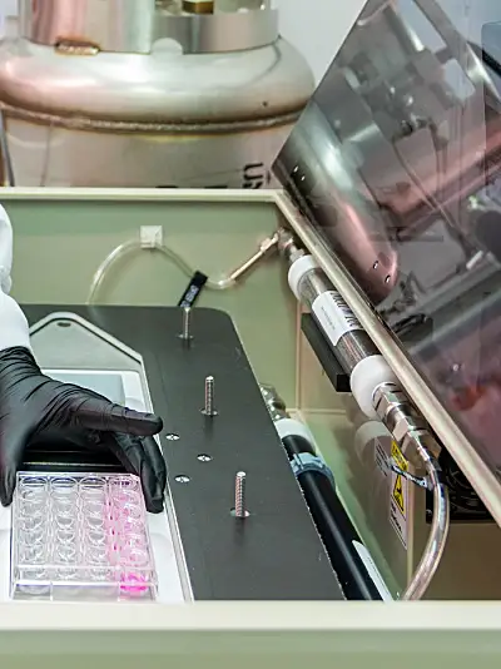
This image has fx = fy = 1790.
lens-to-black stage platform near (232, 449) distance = 1.28 m
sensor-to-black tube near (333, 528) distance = 1.37 m
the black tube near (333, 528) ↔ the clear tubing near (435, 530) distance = 0.25 m
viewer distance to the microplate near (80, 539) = 1.14 m
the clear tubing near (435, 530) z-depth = 1.13 m
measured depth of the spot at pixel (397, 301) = 1.27 m
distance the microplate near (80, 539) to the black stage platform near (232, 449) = 0.17 m
